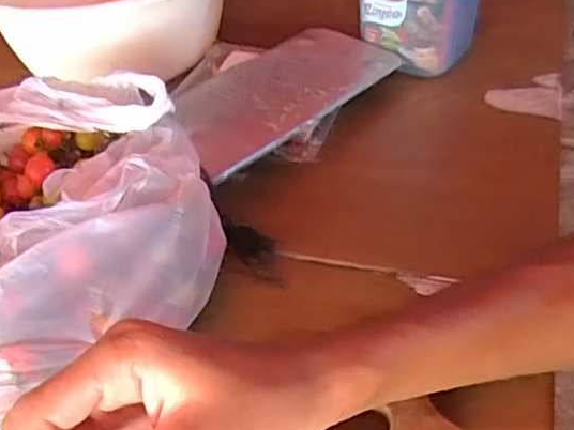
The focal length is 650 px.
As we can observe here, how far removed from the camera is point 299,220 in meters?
0.45

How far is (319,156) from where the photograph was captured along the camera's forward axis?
48.6 cm

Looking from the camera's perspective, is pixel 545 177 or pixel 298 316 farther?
pixel 545 177

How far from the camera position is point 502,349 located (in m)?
0.31

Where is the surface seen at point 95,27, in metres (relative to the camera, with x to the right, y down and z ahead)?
(-0.149, -0.145, 0.517)

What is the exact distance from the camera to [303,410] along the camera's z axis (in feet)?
0.82

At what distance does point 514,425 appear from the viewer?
0.33 meters

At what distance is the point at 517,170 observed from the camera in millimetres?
485

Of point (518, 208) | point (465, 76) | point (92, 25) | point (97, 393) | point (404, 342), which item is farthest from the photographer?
point (465, 76)

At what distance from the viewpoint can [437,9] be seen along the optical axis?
1.757 ft

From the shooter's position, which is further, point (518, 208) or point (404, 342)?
point (518, 208)

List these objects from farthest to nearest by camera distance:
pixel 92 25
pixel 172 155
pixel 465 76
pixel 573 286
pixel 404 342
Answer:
pixel 465 76 → pixel 92 25 → pixel 172 155 → pixel 573 286 → pixel 404 342

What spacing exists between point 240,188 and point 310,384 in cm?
22.5

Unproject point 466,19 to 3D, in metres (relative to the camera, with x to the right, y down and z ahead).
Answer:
(0.153, -0.165, 0.571)

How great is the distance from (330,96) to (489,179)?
14.0 centimetres

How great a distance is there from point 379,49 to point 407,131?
9.3cm

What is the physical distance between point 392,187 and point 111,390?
293 millimetres

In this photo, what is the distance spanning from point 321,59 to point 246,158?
0.15 m

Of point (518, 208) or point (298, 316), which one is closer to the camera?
point (298, 316)

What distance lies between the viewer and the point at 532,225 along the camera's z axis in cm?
42.5

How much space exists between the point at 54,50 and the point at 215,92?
0.479ft

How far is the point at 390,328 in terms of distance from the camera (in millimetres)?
287

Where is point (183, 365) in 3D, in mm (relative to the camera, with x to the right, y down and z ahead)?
(-38, 56, 238)
